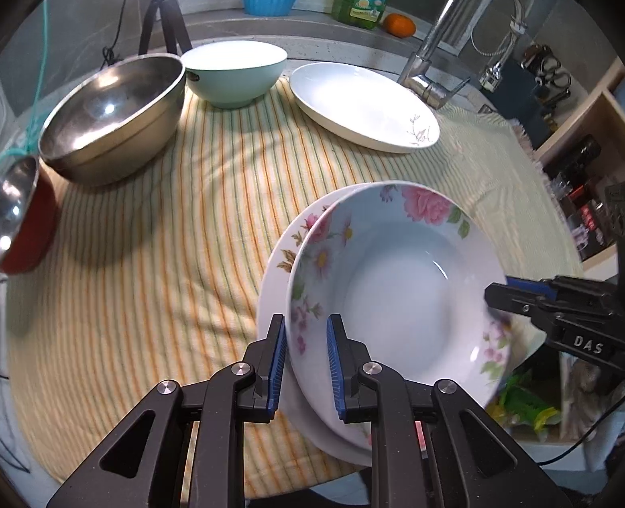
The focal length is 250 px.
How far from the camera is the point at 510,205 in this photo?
0.276m

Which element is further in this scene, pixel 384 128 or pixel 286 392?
pixel 384 128

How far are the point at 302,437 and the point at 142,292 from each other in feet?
0.472

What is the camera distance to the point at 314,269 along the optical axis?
5.41 inches

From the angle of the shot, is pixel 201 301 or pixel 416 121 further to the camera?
pixel 416 121

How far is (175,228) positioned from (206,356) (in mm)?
93

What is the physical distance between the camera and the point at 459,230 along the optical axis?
17.2cm

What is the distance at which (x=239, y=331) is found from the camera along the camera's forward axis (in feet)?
0.474

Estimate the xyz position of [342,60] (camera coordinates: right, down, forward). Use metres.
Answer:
(0.061, -0.386, 0.378)

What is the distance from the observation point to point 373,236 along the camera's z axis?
16.5cm

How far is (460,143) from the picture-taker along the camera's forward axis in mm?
296

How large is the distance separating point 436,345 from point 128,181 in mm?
284

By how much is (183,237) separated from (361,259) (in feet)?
0.411

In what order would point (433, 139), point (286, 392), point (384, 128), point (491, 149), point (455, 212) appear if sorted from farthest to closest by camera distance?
point (491, 149) > point (384, 128) > point (433, 139) > point (455, 212) > point (286, 392)

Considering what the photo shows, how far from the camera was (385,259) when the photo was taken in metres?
0.172

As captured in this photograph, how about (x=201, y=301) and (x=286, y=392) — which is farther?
(x=201, y=301)

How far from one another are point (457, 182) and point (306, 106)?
195 mm

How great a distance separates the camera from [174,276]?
148 mm

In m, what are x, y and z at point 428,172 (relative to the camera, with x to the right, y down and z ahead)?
(0.130, -0.092, 0.244)

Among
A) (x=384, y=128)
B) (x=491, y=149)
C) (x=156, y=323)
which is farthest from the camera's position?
(x=491, y=149)

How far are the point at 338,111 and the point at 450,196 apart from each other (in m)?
0.159

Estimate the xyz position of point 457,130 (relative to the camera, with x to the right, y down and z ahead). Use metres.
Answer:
(0.232, -0.199, 0.310)

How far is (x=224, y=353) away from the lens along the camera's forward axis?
138 millimetres
